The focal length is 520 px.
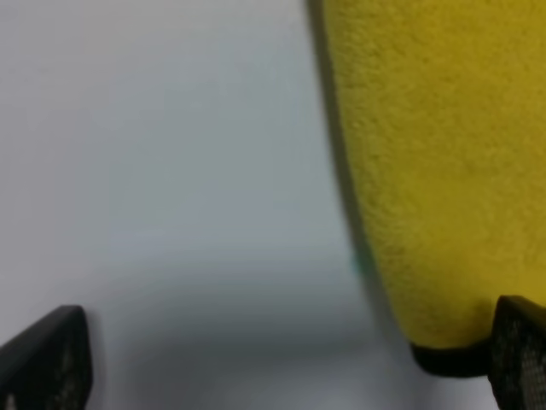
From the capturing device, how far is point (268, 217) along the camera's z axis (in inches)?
5.34

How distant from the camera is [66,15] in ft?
0.38

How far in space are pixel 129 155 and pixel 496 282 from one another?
0.316 ft

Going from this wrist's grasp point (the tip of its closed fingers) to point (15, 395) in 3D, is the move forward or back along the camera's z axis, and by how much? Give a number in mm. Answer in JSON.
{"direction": "back", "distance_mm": 28}

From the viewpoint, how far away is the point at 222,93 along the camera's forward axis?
0.408 ft

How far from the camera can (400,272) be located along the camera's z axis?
128 mm

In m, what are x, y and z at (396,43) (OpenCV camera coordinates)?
(0.028, -0.037, 0.119)

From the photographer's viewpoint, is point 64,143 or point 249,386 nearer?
point 64,143

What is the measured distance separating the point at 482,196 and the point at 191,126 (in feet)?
0.24

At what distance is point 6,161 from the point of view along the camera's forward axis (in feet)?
0.40

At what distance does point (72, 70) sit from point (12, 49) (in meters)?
0.01

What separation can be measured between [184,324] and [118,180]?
0.143 ft

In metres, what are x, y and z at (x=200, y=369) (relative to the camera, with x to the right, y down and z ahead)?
(-0.021, 0.047, 0.149)

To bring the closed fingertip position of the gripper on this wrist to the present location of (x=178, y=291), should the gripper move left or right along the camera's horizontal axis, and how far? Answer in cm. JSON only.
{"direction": "left", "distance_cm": 2.8}

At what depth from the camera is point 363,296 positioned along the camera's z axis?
0.483 ft

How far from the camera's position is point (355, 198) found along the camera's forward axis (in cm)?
13.8

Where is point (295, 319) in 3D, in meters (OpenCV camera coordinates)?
(0.006, 0.032, 0.146)

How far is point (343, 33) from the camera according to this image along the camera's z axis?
119 mm

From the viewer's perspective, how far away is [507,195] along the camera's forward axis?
0.433 ft

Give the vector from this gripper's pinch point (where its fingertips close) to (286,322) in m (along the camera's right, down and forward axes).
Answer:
(0.001, 0.003, 0.026)

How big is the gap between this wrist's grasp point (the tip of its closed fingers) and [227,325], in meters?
0.03

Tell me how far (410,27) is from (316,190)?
0.04 m

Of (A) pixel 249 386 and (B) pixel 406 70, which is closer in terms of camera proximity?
(B) pixel 406 70
